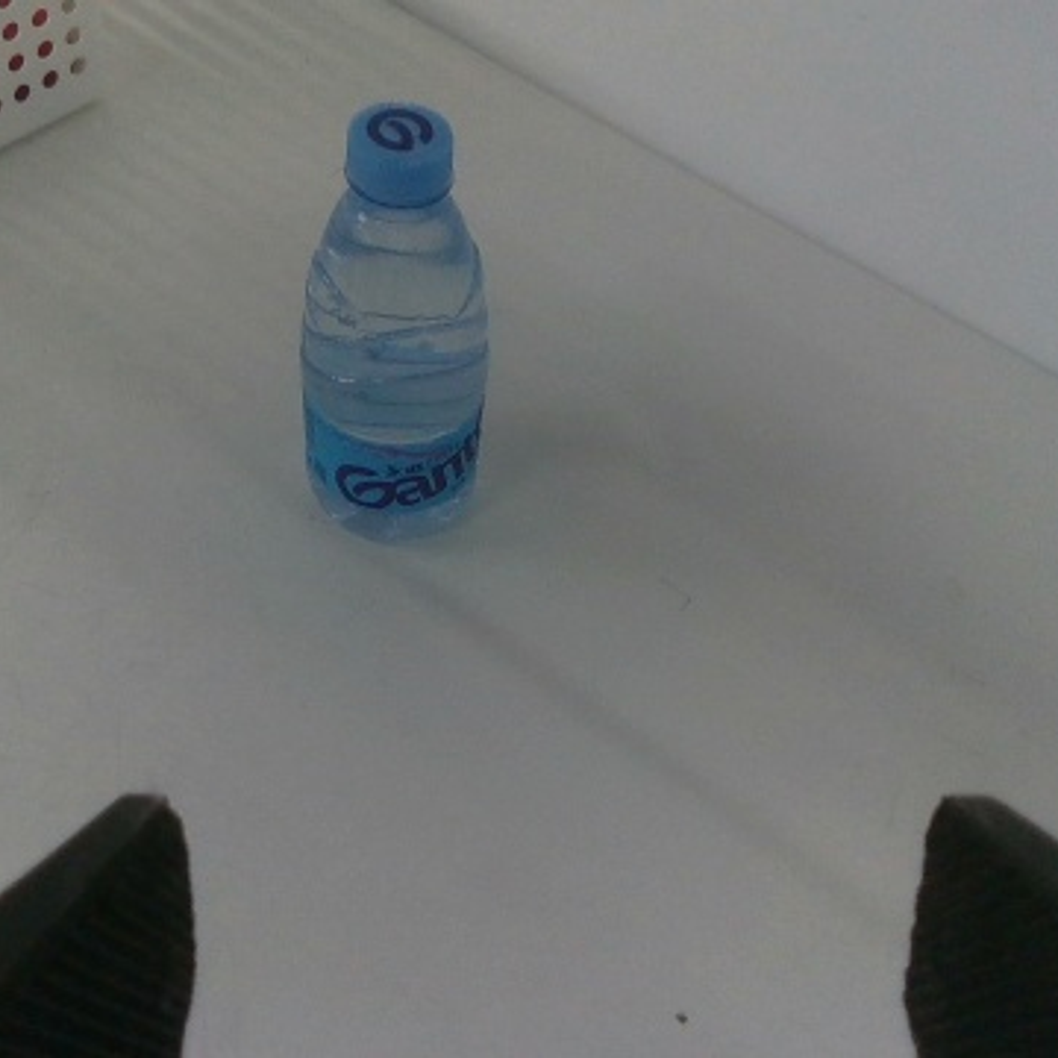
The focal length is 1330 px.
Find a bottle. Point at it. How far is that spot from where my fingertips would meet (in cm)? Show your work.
Where the fingertips would meet: at (564, 882), depth ≈ 11.9 cm
Bottle: at (398, 336), depth ≈ 42.2 cm
Forward = object depth − fingertip depth = 42.2 − 11.9 = 30.3 cm
Right of the fingertips ≈ -3.6 cm
Down from the fingertips ≈ -9.3 cm
Total distance = √(forward² + right² + down²) = √(30.3² + (-3.6)² + (-9.3)²) = 31.9 cm
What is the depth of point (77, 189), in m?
0.617
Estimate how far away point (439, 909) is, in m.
0.423
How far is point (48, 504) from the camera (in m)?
0.508
